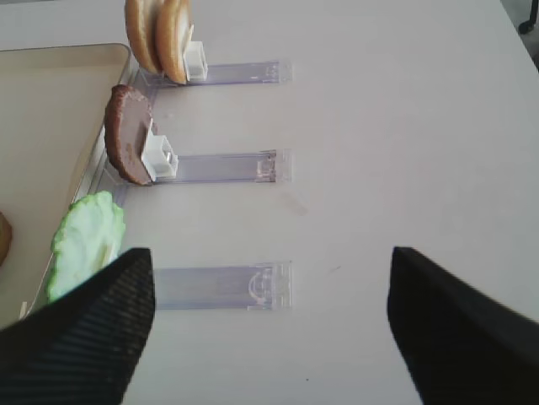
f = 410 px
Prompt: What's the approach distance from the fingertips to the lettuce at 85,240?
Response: 13.2cm.

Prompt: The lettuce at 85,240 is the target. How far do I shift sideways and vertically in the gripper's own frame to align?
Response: Left by 11.9cm; down by 6.1cm.

